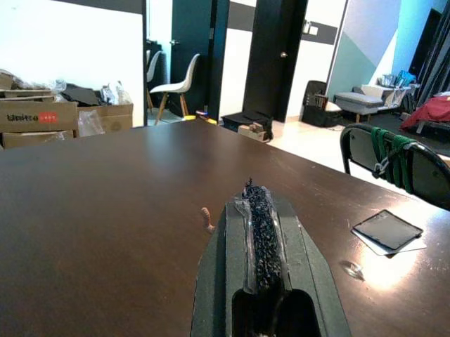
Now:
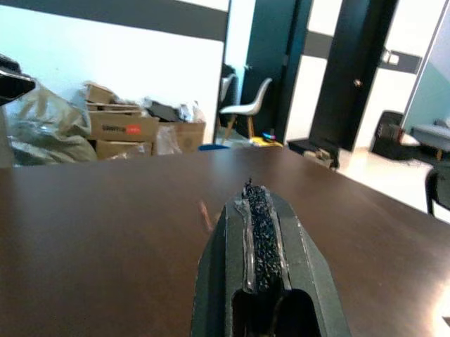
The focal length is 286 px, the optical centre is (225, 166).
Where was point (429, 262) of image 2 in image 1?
[337, 217]
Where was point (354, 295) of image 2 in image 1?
hidden
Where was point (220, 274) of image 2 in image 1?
on the gripper
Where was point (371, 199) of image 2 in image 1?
[289, 165]
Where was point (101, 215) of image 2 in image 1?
out of view
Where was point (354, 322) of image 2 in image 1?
hidden
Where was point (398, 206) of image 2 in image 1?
[313, 168]
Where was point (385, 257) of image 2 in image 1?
hidden
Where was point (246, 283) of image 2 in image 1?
on the gripper
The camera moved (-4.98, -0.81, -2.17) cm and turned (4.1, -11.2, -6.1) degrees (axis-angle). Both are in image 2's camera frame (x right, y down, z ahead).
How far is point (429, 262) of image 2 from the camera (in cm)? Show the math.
Same point in image 1: (337, 217)
Lens distortion: small
With the camera's turn undone = (337, 217) rotated by (-4.1, 11.2, 6.1) degrees = (402, 261)
Parallax in x = 402 − 429 = -27 px
Pixels from centre = 402 − 225 = 177 px
Depth = (focal length × move right − pixels from centre × move ahead) / parallax = (286 × (-4.98) − 177 × (-2.17)) / (-27) = (-1424.28 − (-384.09)) / (-27) = -1040.19 / (-27) = 38.5 cm
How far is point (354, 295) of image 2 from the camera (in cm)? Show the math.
Same point in image 1: hidden, so can't triangulate
Depth by eye ≈ 30.6 cm
